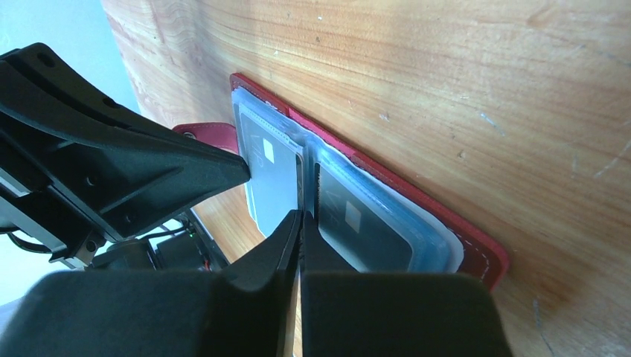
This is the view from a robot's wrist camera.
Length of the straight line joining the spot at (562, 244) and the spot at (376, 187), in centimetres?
About 5.2 centimetres, straight-line.
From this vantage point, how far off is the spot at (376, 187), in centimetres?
Somewhere near 10.8 centimetres.
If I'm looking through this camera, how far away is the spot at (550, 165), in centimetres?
It's roughly 6.7 centimetres from the lens.
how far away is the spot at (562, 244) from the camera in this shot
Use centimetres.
About 7.1 centimetres.
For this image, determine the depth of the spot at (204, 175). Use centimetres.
About 17.8 centimetres.
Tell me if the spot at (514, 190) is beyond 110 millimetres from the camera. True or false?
False
